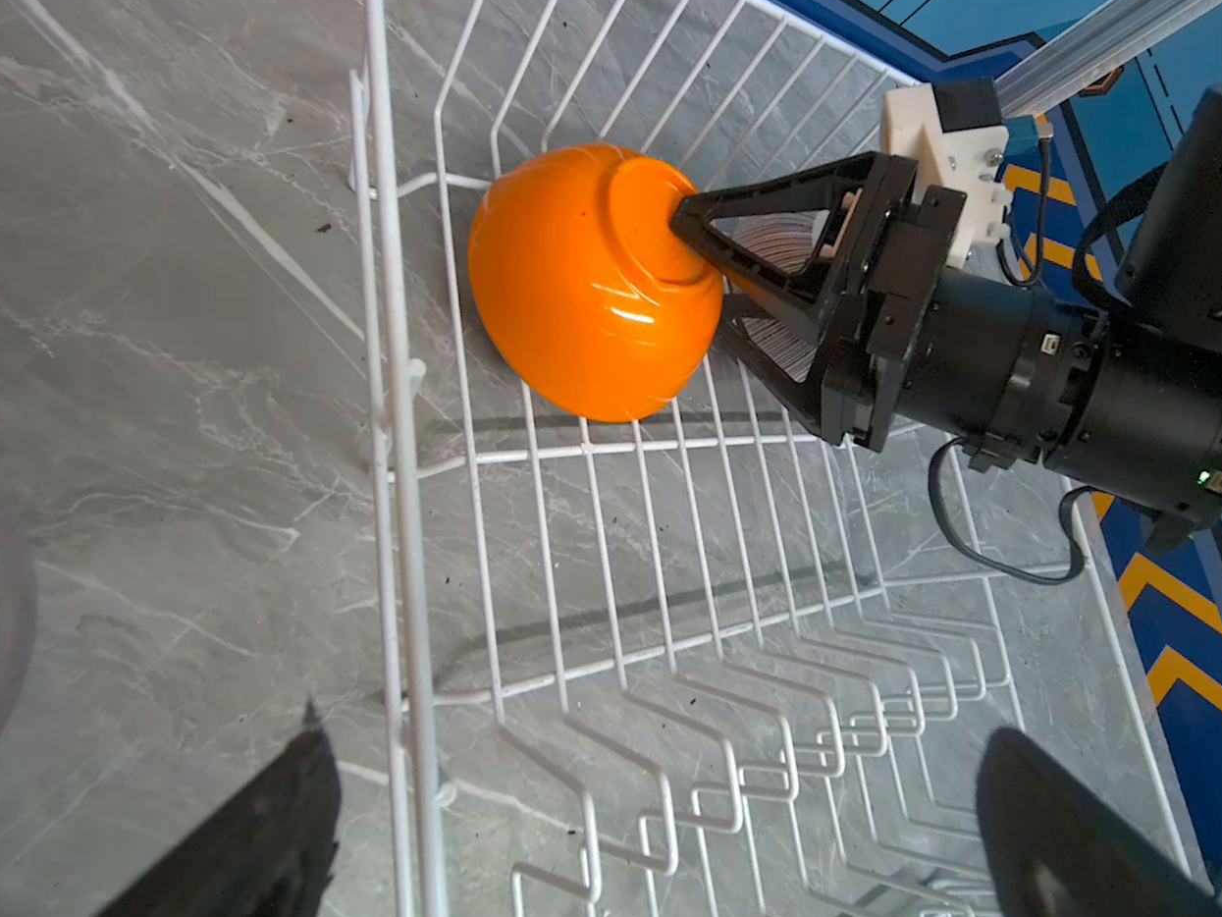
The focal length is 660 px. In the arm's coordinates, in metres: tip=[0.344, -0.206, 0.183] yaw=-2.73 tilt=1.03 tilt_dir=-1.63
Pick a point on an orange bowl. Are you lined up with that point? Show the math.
Orange bowl: at (581, 293)
Where the gripper would land if lowered vertically: (348, 735)
Gap right in the image ≈ 0.039 m
Gap up in the image ≈ 0.136 m
Image right, in the arm's axes = (cos(yaw), sin(yaw)) = (cos(-2.73), sin(-2.73)) = (-0.916, -0.400)
Image up, in the arm's axes = (-sin(yaw), cos(yaw)) = (0.400, -0.916)
Move = gap right * image right + gap up * image up = 0.039 * (-0.916, -0.400) + 0.136 * (0.400, -0.916) = (0.019, -0.140) m
New position = tip + move = (0.344, -0.206) + (0.019, -0.140) = (0.363, -0.346) m
Distance to move = sqrt(0.019^2 + (-0.140)^2) = 0.141 m
Lined up (within 0.02 m)? 0.141 >= 0.02, so no
